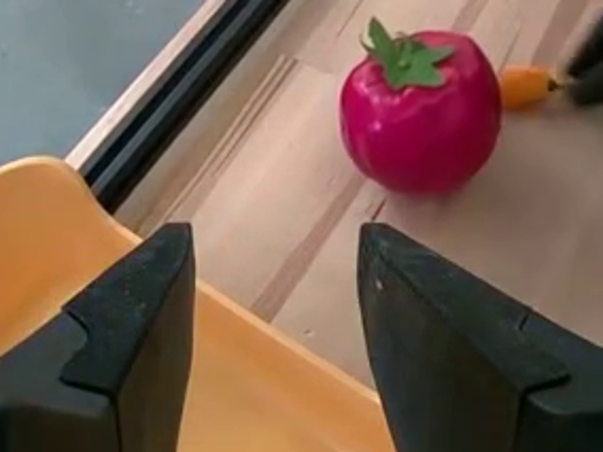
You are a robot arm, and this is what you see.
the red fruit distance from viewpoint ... 26.3 centimetres
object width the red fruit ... 6.3 centimetres
